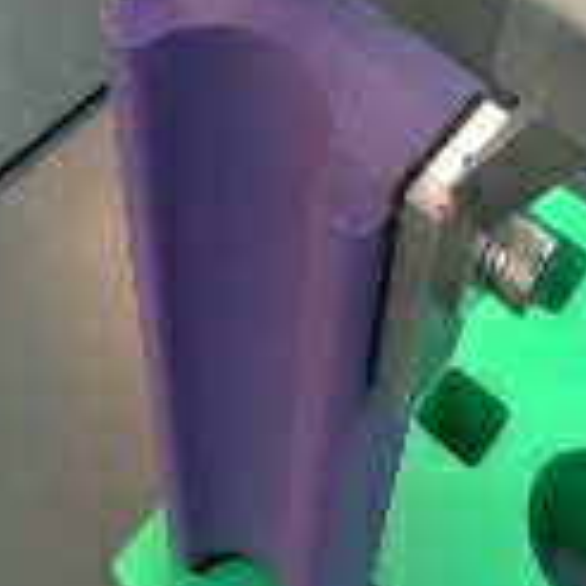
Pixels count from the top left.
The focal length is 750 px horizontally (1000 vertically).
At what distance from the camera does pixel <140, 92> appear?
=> 12.6 centimeters.
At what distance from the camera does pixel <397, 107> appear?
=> 11.5 centimeters.
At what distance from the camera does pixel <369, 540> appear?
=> 17.5 centimeters.
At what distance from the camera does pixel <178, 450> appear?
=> 18.3 centimeters.
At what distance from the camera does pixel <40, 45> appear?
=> 43.3 centimeters.
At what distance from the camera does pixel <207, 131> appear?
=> 13.3 centimeters.
